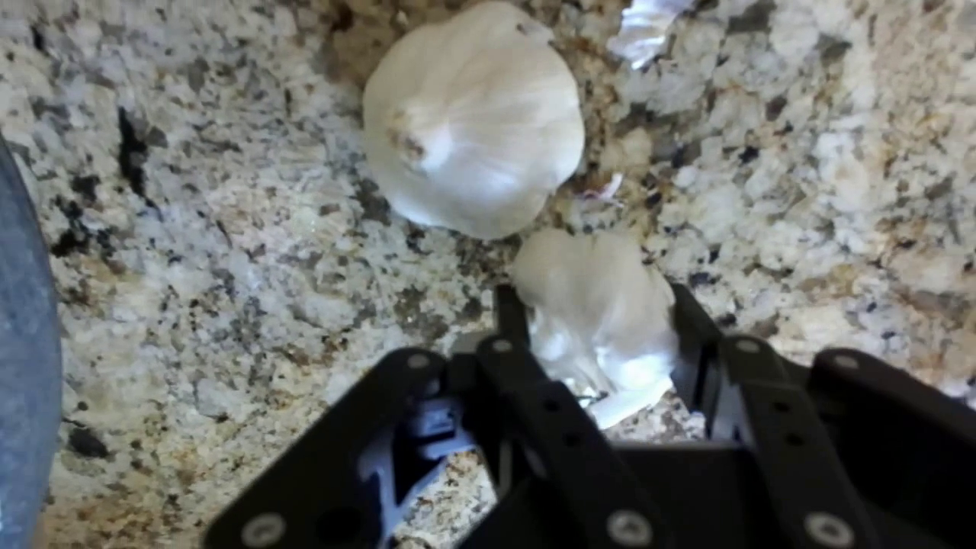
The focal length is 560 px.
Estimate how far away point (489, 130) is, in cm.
13.4
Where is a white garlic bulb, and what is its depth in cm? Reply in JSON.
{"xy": [473, 117], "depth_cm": 13.2}
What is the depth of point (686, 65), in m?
0.164
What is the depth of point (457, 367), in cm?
12.7
